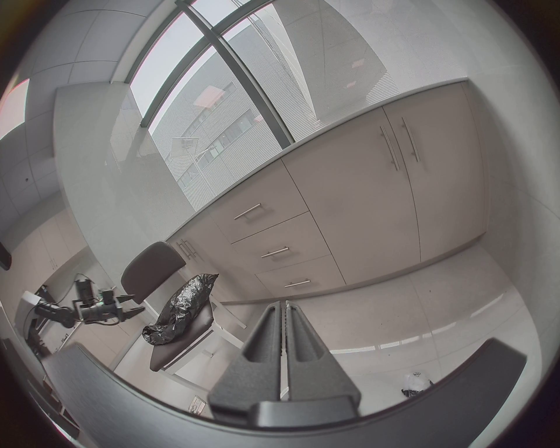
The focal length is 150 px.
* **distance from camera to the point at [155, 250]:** 65.9 centimeters
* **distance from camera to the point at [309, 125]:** 77.4 centimeters
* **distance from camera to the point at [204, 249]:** 85.5 centimeters
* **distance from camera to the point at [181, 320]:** 44.1 centimeters
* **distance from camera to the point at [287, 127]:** 81.4 centimeters
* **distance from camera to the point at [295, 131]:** 81.3 centimeters
